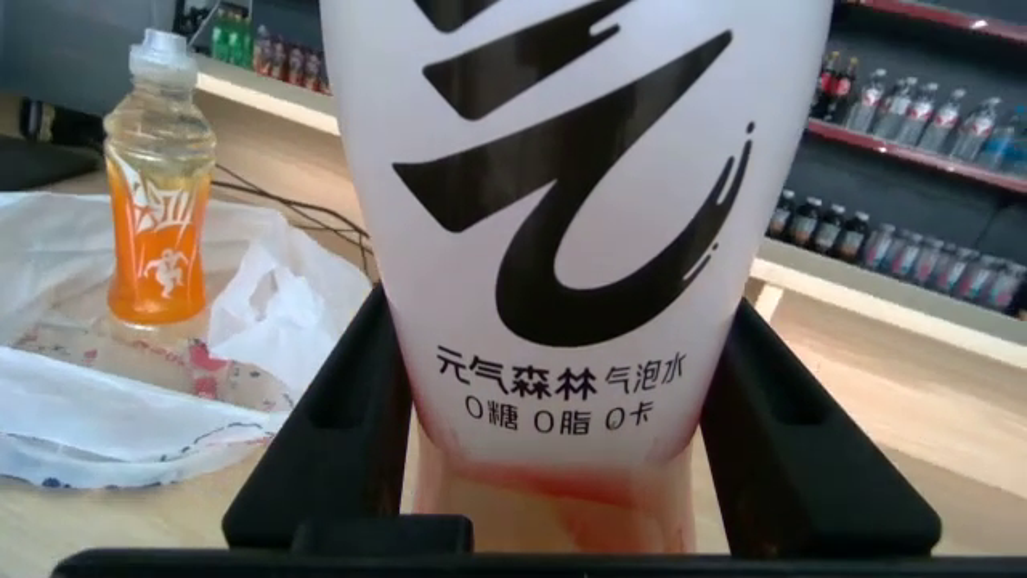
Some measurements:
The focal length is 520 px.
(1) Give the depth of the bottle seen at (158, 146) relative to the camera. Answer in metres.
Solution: About 0.361 m
